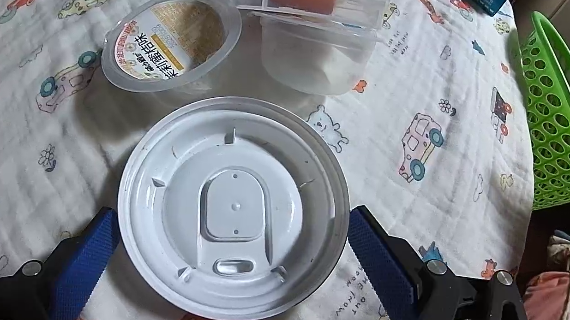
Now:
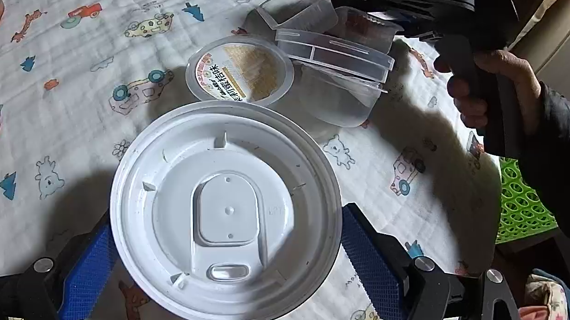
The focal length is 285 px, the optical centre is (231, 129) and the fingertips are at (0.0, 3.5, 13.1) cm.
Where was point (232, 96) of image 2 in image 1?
[162, 72]
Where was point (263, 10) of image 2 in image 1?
out of view
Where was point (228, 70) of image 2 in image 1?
[159, 38]
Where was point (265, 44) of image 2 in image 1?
out of view
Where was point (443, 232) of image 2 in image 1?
[469, 226]
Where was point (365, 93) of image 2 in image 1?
[355, 45]
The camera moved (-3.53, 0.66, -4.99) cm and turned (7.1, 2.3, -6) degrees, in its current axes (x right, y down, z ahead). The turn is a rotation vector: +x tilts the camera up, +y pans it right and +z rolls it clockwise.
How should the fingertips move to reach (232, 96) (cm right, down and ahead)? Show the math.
Same point in image 1: (162, 72)
Lens distortion: small
With the camera's turn undone = (162, 72) rotated by (-7.1, -2.3, 6) degrees = (156, 100)
Shift in x = 156 - 232 = -76 px
Pixels from centre = 156 - 231 = -75 px
Depth = (focal length × move right - pixels from centre × move ahead) / shift = (285 × (-3.53) - (-75) × (-4.99)) / (-76) = (-1006.05 - 374.25) / (-76) = -1380.3 / (-76) = 18.2 cm
Right of the camera = (x - centre x) × depth / focal length = (232 - 231) × 18.2 / 285 = 0.1 cm
Down from the camera = (y - centre y) × depth / focal length = (96 - 129) × 18.2 / 285 = -2.1 cm
Offset = (right, down, depth) - fingertips = (0.1, -2.1, 18.2) - (0.0, 3.5, 13.1) = (0.1, -5.6, 5.1) cm
Would closing now pinch that exact spot? no
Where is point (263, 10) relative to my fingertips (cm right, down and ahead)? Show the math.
Same point in image 1: out of view, so can't triangulate
Depth ≈ 25.7 cm
Right of the camera ≈ 3.1 cm
Down from the camera ≈ -11.5 cm
Offset = (right, down, depth) - fingertips = (3.1, -11.5, 25.7) - (0.0, 3.5, 13.1) = (3.1, -15.0, 12.6) cm
Would closing now pinch that exact spot? no
